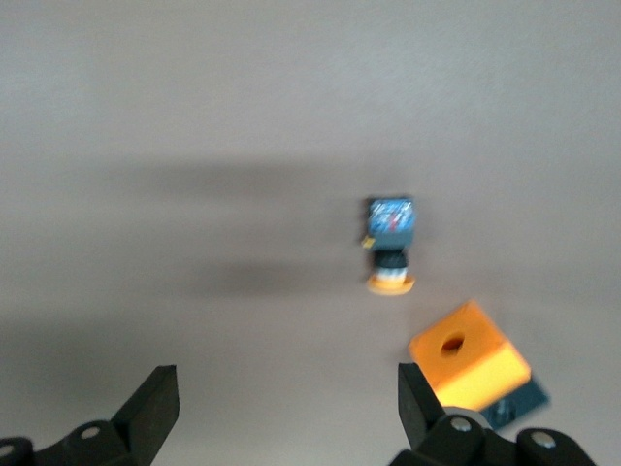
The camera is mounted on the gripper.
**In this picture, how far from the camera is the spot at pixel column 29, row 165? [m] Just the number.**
0.319

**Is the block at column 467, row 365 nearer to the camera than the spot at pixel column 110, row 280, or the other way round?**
block at column 467, row 365

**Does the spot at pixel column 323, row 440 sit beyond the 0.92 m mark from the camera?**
No.

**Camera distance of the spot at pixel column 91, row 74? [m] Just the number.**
0.297

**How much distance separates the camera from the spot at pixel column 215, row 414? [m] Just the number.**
0.386

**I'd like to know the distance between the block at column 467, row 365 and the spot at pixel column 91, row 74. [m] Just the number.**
0.371

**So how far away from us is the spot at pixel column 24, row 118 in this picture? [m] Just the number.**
0.308

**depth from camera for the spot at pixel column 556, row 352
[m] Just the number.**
0.354

